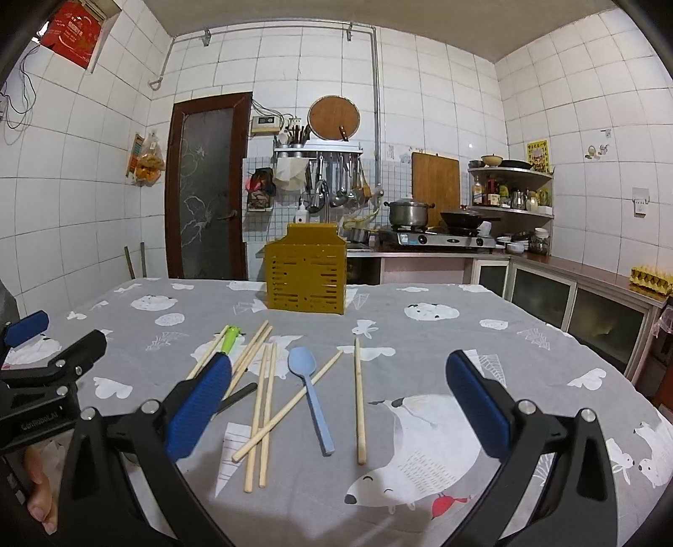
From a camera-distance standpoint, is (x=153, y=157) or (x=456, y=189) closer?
(x=153, y=157)

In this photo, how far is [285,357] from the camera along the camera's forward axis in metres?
0.324

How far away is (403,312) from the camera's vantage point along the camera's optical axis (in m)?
0.485

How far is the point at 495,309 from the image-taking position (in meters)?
0.489

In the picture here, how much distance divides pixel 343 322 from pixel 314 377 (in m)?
0.166

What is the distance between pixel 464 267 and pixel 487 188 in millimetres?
855

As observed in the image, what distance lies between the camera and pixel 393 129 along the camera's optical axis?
1680 millimetres

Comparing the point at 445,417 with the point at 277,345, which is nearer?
the point at 445,417

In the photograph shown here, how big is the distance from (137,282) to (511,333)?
924mm

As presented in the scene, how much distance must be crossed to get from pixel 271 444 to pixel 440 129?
222.4cm

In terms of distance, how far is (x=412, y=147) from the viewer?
1731 mm

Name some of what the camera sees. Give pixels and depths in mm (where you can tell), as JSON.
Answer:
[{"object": "counter", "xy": [585, 270]}, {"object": "green-handled fork", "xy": [229, 338], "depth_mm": 354}, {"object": "light blue spoon", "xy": [311, 391], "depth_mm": 244}, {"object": "yellow slotted utensil holder", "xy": [306, 276], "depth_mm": 478}, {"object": "pot", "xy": [408, 212], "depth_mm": 1441}]

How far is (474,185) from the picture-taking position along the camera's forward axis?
183.0cm

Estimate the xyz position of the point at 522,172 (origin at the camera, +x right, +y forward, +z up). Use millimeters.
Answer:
(1403, 1475, 788)

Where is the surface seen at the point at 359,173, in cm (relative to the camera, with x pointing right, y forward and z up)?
(15.1, 167.4, 70.3)

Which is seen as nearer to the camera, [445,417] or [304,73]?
[445,417]

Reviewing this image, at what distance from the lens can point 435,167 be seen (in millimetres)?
1766

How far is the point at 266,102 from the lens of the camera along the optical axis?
1508 mm
